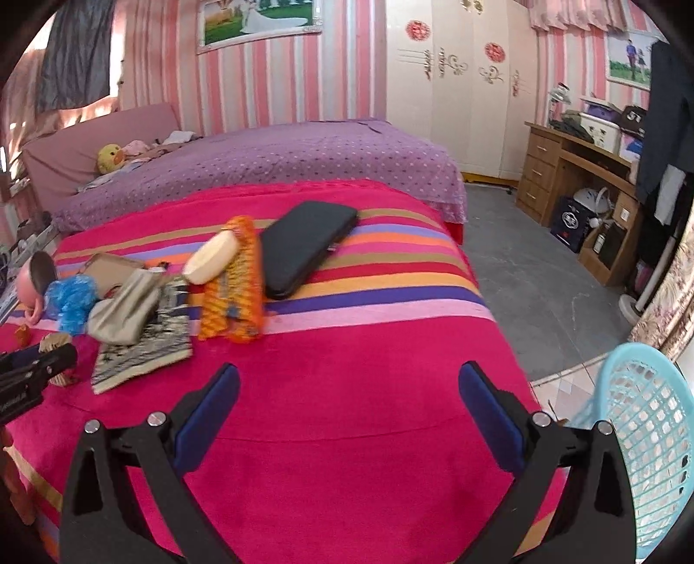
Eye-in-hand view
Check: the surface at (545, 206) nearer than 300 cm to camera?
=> Yes
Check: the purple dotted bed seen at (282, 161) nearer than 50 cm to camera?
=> No
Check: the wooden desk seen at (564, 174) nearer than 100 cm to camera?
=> No
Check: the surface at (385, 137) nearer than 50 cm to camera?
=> No
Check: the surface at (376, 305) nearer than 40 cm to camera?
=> Yes
